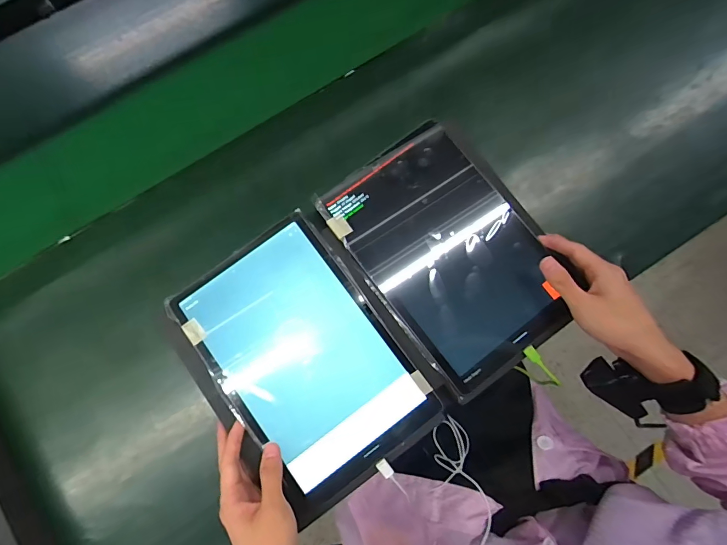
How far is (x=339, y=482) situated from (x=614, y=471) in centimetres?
38.1

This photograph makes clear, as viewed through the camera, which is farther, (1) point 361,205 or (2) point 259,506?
(1) point 361,205

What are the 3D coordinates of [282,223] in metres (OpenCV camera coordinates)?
(-0.088, -0.053, 0.419)

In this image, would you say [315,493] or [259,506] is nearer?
[259,506]

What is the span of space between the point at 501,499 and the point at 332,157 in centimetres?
46.2

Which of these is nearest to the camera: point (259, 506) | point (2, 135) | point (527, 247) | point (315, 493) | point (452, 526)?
point (259, 506)

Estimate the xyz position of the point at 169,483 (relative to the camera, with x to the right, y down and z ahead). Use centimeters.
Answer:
(-19.9, 21.7, 39.7)

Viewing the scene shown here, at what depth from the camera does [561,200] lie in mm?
469

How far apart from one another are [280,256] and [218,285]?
7.1cm

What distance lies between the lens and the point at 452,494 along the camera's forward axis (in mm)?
491

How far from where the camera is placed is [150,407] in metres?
0.421

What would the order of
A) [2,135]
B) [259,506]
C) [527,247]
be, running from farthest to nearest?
[2,135]
[527,247]
[259,506]

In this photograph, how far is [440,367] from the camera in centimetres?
38.8

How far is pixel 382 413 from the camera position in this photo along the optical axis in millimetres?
387

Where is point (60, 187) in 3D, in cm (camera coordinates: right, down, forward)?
(-36.1, -10.1, 46.0)

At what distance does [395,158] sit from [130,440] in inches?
16.36

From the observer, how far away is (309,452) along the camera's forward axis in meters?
0.383

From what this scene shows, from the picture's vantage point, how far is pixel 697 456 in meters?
0.363

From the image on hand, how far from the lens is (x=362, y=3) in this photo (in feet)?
1.730

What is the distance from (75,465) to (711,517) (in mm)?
583

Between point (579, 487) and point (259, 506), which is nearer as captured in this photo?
point (259, 506)

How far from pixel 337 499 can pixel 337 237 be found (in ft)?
0.850

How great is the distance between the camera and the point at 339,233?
410 millimetres
